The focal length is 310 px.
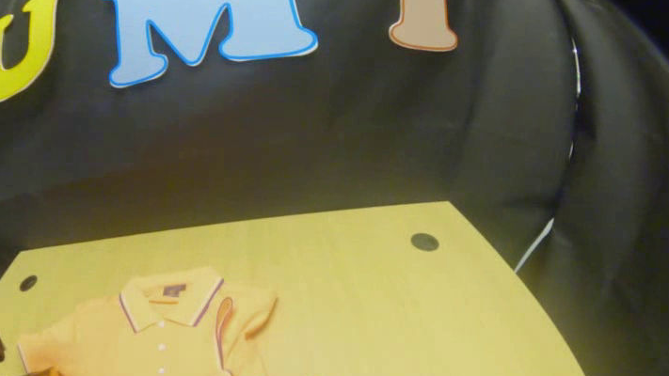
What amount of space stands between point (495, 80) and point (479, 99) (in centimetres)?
6.8

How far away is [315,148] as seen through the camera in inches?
22.58

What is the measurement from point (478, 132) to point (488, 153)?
5.9cm

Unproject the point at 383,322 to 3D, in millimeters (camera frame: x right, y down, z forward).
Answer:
(74, 205, 375)

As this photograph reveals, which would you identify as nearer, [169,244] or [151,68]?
[151,68]

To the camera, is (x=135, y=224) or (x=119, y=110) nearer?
(x=119, y=110)

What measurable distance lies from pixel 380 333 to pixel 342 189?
0.355 m

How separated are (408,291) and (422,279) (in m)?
0.041

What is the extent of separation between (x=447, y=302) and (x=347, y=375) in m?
0.205

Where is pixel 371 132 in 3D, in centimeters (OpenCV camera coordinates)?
(7.3, -12.6, 58.2)

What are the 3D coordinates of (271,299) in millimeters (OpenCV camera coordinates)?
(-87, 177, 392)

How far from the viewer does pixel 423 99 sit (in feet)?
1.861

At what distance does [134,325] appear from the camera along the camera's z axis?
0.326m

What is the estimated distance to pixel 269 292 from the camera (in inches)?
15.98

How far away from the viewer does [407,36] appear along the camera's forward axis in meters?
0.494

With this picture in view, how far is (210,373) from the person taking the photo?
0.890ft

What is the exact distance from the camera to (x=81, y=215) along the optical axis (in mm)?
508

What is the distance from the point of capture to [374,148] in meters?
0.602

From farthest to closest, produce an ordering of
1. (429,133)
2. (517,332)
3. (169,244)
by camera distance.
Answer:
(429,133)
(169,244)
(517,332)

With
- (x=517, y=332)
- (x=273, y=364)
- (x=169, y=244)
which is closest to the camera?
(x=273, y=364)

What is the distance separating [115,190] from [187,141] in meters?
0.205

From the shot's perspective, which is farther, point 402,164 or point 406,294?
point 402,164

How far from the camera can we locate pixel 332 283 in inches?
17.78
